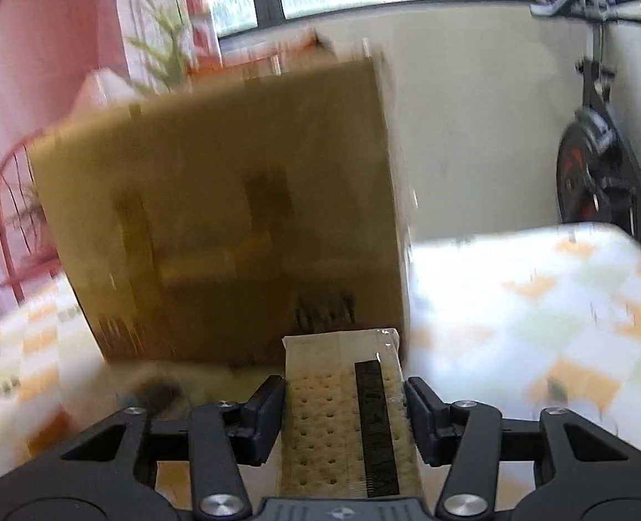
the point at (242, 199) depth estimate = 9.8 inches
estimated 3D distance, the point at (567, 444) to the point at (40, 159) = 14.5 inches
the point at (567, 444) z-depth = 2.6 inches
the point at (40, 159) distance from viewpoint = 10.8 inches
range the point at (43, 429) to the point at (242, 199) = 9.7 inches
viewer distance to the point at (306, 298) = 10.5 inches
